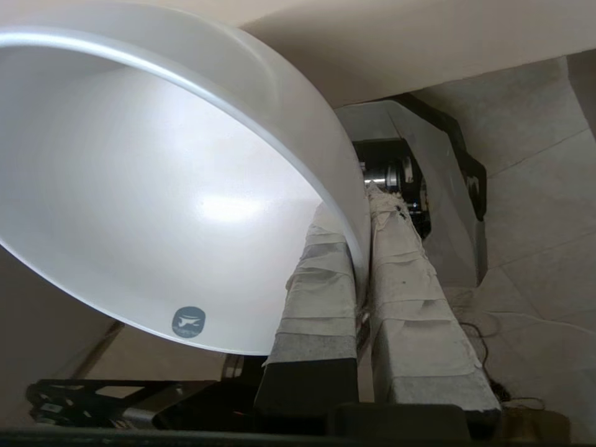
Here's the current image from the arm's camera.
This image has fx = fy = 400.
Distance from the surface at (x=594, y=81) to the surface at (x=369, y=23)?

about 66.9 cm

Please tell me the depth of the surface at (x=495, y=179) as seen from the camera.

about 117.3 cm

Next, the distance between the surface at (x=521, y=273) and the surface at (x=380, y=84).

about 143.9 cm

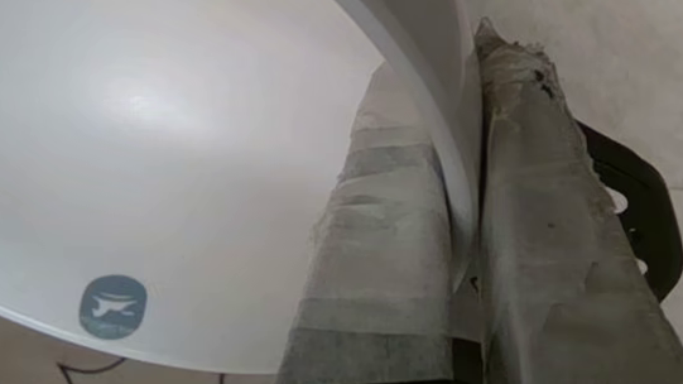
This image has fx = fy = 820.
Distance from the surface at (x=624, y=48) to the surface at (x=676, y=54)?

about 5.9 cm

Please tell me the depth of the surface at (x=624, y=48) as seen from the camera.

about 94.2 cm

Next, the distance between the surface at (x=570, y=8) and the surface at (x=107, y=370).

about 119.9 cm

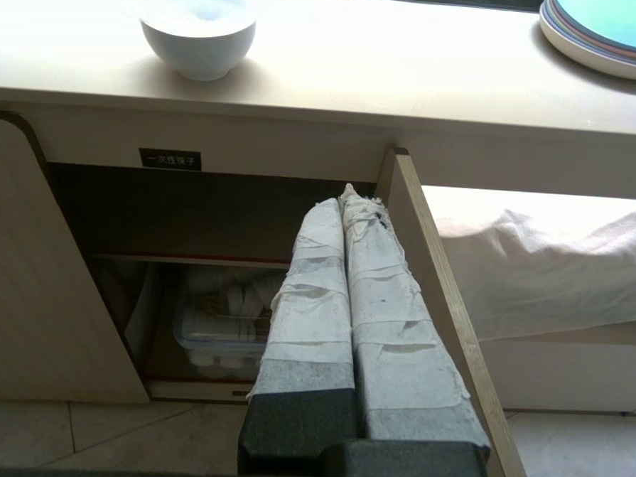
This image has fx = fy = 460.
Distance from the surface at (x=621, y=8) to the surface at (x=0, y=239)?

about 90.0 cm

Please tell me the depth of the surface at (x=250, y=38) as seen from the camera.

about 44.6 cm

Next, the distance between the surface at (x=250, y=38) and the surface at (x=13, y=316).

about 65.7 cm

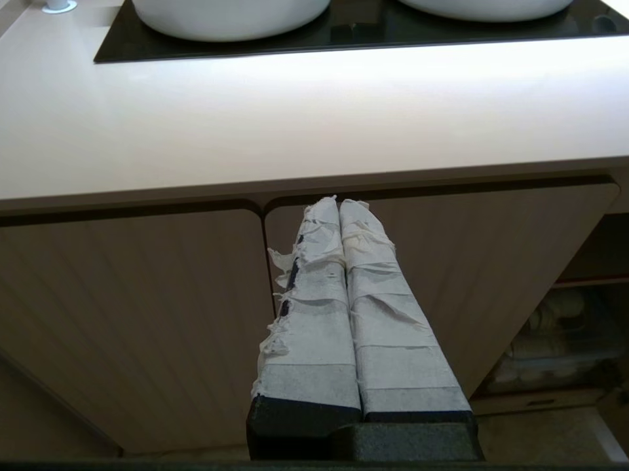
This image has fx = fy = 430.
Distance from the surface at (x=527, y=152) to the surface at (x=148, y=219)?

about 41.7 cm

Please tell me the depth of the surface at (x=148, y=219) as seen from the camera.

about 45.9 cm

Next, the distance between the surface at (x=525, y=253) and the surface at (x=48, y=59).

about 74.7 cm

